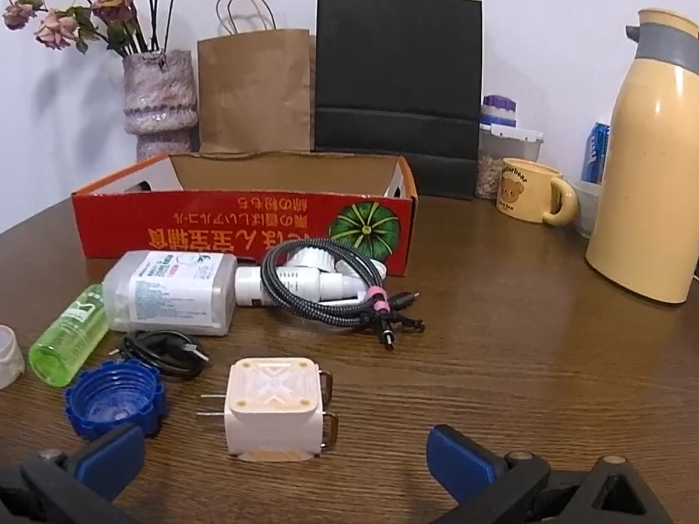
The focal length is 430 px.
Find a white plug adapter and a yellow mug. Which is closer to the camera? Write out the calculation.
White plug adapter: pixel (275, 409), depth ≈ 18.0 cm
Yellow mug: pixel (526, 190), depth ≈ 51.0 cm
Compare the depths: 18.0 < 51.0
Closer to the camera: white plug adapter
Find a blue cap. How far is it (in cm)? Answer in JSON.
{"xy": [116, 398], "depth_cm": 21.9}
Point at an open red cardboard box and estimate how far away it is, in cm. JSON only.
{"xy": [244, 235], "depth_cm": 36.9}
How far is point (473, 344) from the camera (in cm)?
27.6
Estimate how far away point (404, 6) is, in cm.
49.1
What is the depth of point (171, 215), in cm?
37.0
